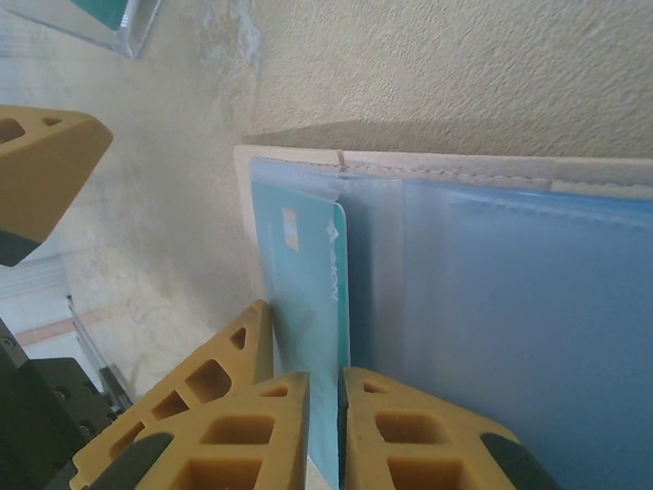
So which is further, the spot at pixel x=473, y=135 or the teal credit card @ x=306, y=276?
The teal credit card @ x=306, y=276.
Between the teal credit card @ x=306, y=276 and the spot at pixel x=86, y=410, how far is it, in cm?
10.5 cm.
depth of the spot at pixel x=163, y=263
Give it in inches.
9.1 in.
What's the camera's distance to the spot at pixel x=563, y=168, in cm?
6.5 cm.
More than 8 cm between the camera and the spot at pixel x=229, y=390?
Yes.
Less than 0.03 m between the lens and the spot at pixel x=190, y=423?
No.
